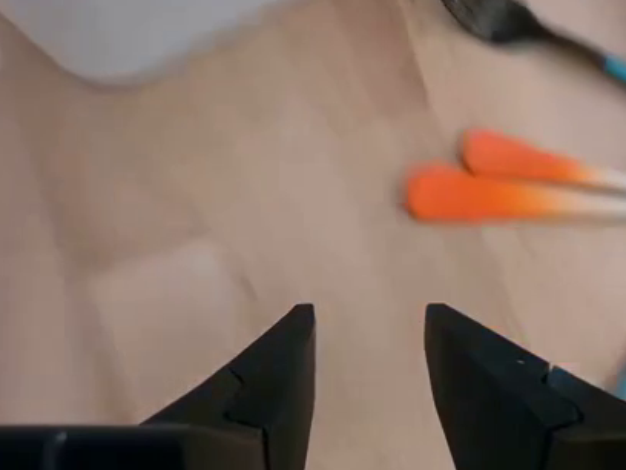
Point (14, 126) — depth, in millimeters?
165 mm from the camera.

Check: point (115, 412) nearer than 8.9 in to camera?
yes

